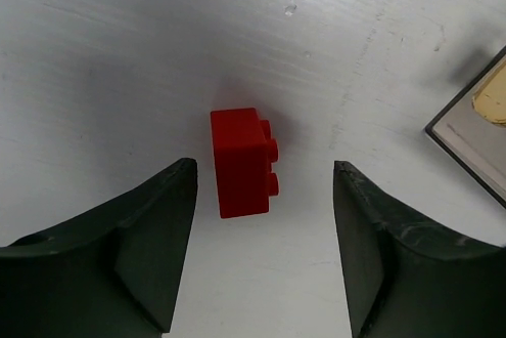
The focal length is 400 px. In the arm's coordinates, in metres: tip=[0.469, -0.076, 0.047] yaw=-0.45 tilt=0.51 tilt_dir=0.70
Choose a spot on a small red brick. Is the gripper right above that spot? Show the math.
Small red brick: pixel (241, 163)
Going straight down, the gripper lands at: (263, 168)
Gap right in the picture: about -0.008 m
Gap up in the picture: about 0.004 m
Picture right, in the arm's axes = (cos(yaw), sin(yaw)) = (cos(-0.45), sin(-0.45)) = (0.900, -0.435)
Picture up, in the arm's axes = (-sin(yaw), cos(yaw)) = (0.435, 0.900)
Move = gap right * picture right + gap up * picture up = -0.008 * (0.900, -0.435) + 0.004 * (0.435, 0.900) = (-0.005, 0.007) m
New position = tip + move = (0.469, -0.076) + (-0.005, 0.007) = (0.464, -0.069) m
Length of the move = sqrt((-0.005)^2 + 0.007^2) = 0.009 m
Lined up (within 0.02 m)? 0.009 < 0.02, so yes
